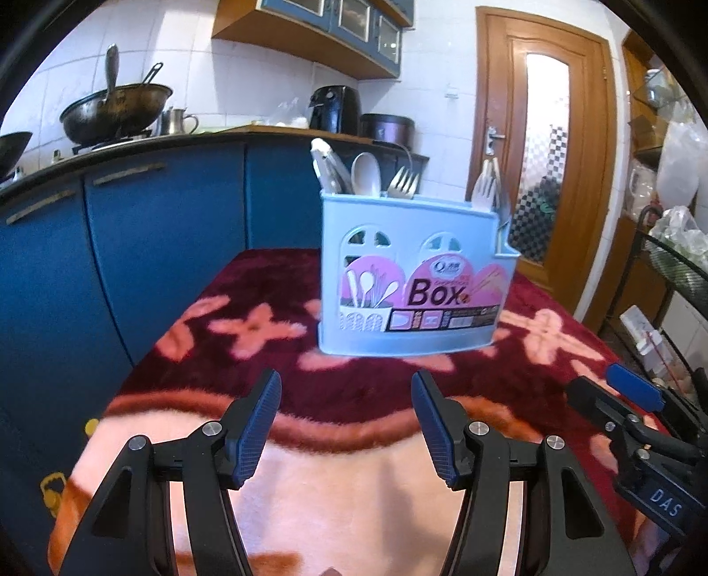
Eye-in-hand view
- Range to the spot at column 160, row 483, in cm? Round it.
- 6 cm.
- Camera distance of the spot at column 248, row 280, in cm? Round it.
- 37 cm.
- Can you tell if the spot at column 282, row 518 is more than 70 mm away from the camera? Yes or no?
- Yes.
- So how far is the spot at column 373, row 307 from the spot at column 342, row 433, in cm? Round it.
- 11 cm.
